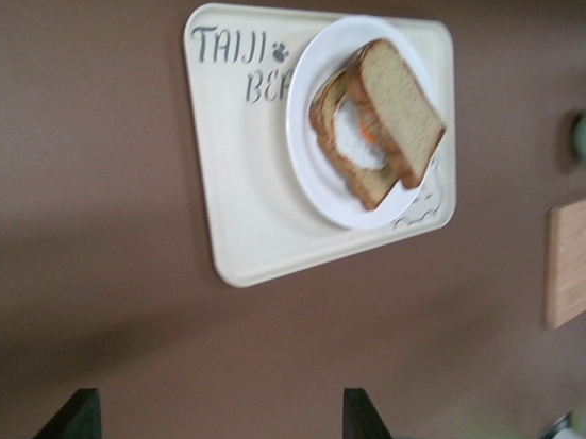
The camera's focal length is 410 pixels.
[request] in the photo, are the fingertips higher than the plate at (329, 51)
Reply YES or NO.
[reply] NO
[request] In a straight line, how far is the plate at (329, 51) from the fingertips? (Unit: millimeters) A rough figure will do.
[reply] 377
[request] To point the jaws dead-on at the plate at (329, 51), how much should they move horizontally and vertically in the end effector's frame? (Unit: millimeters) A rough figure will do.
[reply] right: 92, up: 235
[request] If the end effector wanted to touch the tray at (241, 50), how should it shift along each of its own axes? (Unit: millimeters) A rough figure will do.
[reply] right: 3, up: 225, forward: 251
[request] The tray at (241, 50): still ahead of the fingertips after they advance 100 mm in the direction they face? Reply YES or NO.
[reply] YES
